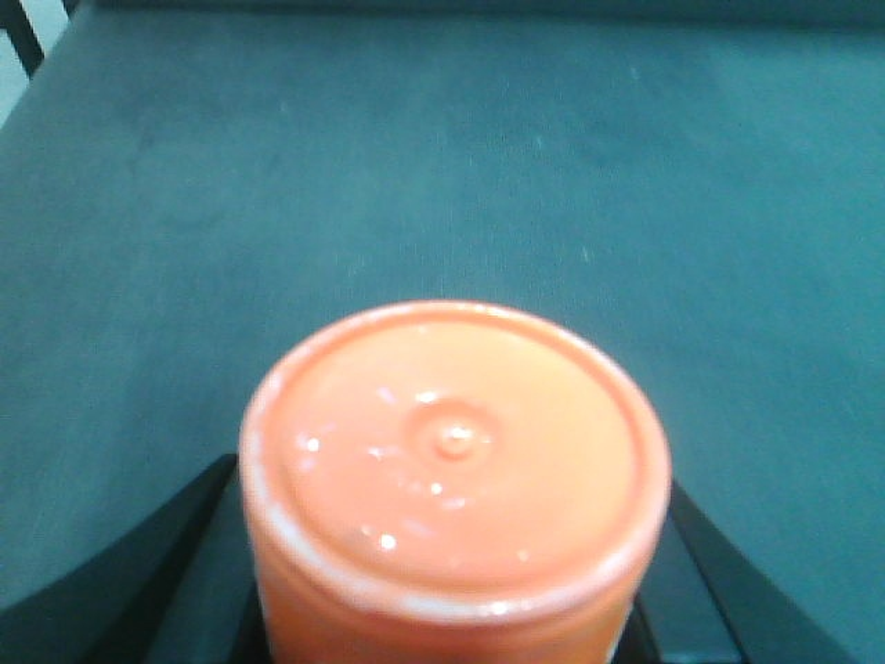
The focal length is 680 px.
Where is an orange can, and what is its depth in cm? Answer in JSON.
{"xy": [457, 469], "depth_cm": 8.1}
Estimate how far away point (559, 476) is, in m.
0.08
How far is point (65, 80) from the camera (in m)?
0.57
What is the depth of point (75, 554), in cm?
32.9
